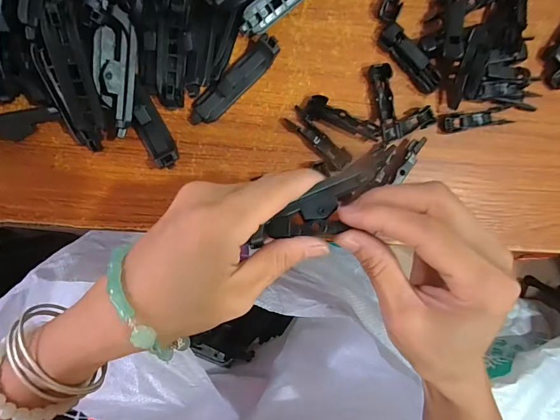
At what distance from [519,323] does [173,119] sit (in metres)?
0.951

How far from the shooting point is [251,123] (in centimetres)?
25.4

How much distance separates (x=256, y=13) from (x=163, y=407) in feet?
1.149

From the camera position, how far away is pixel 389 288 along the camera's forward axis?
0.583 ft

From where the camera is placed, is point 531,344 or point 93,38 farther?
point 531,344

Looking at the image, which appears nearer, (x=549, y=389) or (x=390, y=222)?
(x=390, y=222)

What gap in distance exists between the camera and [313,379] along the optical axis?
0.421 meters

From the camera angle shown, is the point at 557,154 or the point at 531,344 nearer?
the point at 557,154

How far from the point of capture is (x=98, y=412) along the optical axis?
0.322m

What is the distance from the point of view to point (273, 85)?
256 mm

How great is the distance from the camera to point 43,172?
0.239 m

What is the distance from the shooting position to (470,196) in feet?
0.903

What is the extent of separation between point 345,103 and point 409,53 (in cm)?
5.7

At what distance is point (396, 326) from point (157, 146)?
184mm

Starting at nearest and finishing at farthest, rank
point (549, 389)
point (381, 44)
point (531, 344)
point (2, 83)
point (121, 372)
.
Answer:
point (2, 83)
point (381, 44)
point (121, 372)
point (549, 389)
point (531, 344)

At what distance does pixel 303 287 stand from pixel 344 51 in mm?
204

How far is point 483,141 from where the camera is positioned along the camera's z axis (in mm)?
276

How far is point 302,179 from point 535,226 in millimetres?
218

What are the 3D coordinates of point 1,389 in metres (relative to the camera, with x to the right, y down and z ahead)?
(-0.150, 0.096, 0.191)

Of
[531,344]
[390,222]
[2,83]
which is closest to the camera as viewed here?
[390,222]

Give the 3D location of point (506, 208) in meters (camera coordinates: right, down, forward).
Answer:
(0.177, -0.001, 0.278)

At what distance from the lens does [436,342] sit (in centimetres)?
17.2

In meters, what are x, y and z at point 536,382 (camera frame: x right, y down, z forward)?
(0.521, 0.350, 0.720)
